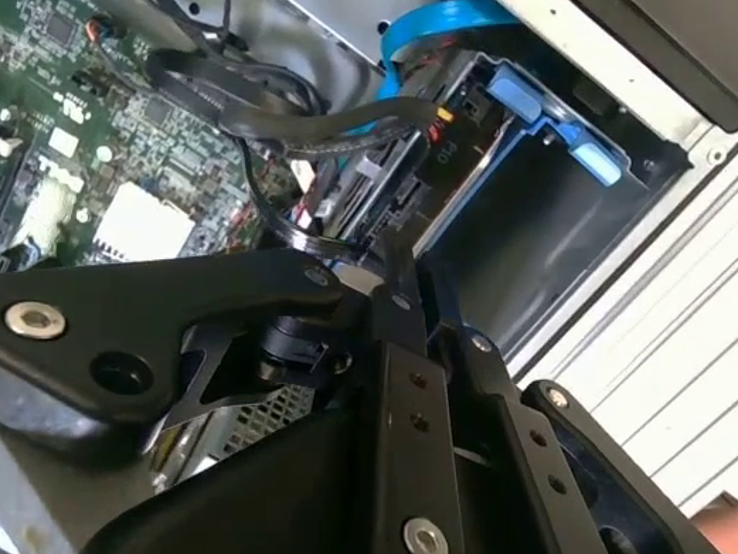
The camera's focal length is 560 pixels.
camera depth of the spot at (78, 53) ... 299mm
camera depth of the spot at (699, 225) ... 326mm
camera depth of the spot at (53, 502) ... 66mm
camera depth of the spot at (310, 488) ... 75mm
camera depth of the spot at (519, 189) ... 272mm
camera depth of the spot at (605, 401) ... 378mm
